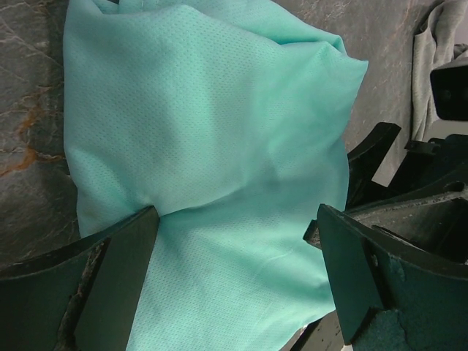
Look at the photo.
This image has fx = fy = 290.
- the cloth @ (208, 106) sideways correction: left: 1.2cm
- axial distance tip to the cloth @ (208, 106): 2.9cm
